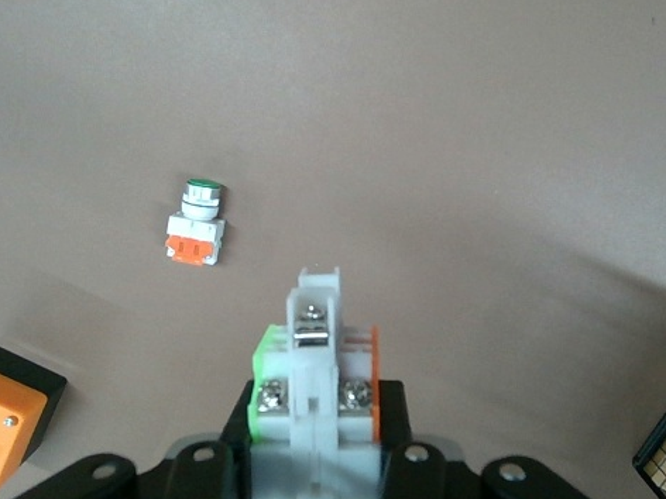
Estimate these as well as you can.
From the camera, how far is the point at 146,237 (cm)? That's 44.9cm.
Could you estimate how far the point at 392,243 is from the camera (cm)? Roughly 44.0cm from the viewpoint.
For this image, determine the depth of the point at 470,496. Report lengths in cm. 11.1cm from the camera.
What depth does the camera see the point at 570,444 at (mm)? I'd estimate 472mm.
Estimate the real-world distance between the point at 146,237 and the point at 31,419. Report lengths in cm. About 16.4cm, straight-line.
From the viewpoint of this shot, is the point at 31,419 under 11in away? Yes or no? No.
